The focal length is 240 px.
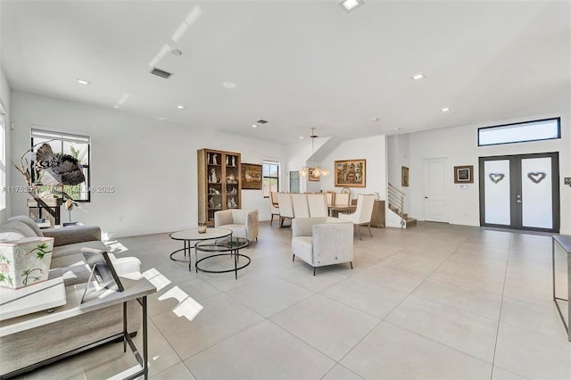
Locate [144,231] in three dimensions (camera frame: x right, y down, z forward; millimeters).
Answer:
(-3490, 1030, 6000)

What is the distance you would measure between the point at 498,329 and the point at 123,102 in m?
6.57

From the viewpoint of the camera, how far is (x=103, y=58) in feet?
10.4

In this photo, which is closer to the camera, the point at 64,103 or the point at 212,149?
the point at 64,103

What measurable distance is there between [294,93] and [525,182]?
7.03 meters

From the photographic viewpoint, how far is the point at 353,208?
6.84m

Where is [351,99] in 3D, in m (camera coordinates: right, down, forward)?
(1.28, -1.77, 4.72)

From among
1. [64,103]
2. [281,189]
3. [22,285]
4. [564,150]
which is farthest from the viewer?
[281,189]

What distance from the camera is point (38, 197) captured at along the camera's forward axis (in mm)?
3246

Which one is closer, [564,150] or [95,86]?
[95,86]

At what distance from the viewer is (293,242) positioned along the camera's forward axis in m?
3.79

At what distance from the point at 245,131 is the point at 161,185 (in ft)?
9.46

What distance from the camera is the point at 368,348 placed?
6.01 feet

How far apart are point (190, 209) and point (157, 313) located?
4783 millimetres

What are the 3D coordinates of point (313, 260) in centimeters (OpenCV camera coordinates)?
(39, 98, 335)

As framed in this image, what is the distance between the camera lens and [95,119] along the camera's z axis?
5258 millimetres

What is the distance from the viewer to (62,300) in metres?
1.16

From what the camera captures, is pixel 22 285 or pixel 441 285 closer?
pixel 22 285

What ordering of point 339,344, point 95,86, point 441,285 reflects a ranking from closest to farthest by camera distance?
point 339,344 → point 441,285 → point 95,86

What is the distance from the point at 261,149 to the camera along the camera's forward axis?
8.72 m

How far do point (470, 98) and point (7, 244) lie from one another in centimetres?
649

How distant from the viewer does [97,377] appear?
61.0 inches

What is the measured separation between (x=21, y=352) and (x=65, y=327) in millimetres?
209
